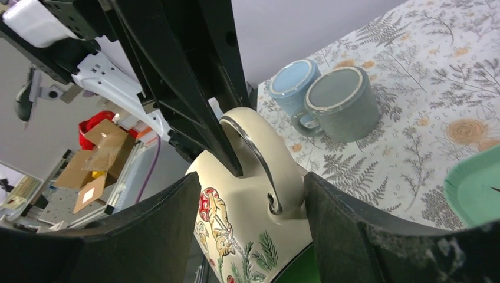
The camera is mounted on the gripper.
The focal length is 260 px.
In the camera view, does sliding the handle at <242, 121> toward the mug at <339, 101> mean moving it right or left?
[A] right [B] left
Answer: [A] right
Suppose a light puff of air blows the handle slightly toward the camera's right. Do the handle and the mug end up closer together or further apart?
[A] further apart [B] closer together
Answer: [B] closer together
Suppose a robot must pull the green tray at <473, 178>, not push it, so it ends up further off-centre in the image. Which side of the green tray at <473, 178> should the gripper hold, right or left?
[A] left [B] right
Answer: [B] right
Would a stick that only spans the distance from the camera to the handle be long enough to touch the mug from the camera?
[A] no [B] yes
Answer: [A] no
